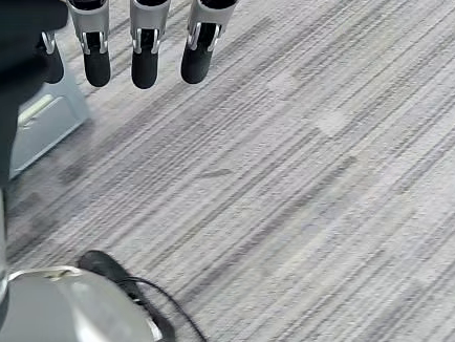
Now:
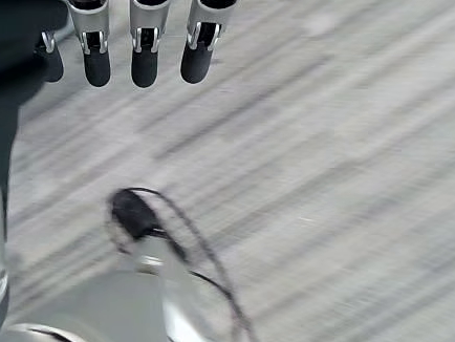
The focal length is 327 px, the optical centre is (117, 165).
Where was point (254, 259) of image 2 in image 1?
out of view
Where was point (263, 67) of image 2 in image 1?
[290, 181]
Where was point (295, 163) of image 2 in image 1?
[361, 300]
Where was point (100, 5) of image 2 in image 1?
on the gripper
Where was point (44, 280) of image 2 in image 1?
out of view
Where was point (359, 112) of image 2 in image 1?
[416, 225]
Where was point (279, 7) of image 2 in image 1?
[289, 111]
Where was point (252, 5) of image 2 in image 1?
[258, 111]
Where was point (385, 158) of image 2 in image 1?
out of view
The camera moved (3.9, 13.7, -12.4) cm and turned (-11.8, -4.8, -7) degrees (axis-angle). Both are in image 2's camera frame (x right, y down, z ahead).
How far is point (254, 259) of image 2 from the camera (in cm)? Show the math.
Match in image 1: out of view, so can't triangulate
Depth by eye ≈ 55.9 cm
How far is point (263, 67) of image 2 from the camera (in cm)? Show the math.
Match in image 1: (290, 181)
Lens distortion: small
With the camera's turn undone = (290, 181) rotated by (11.8, 4.8, 7) degrees = (328, 137)
Shift in y = 137 - 67 = 70 px
Pixels from centre = 137 - 165 = -28 px
Depth = (focal length * move down - pixels from centre * move ahead) / shift = (327 * 13.7 - (-28) * (-12.4)) / 70 = (4479.9 - 347.2) / 70 = 4132.7 / 70 = 59.0 cm
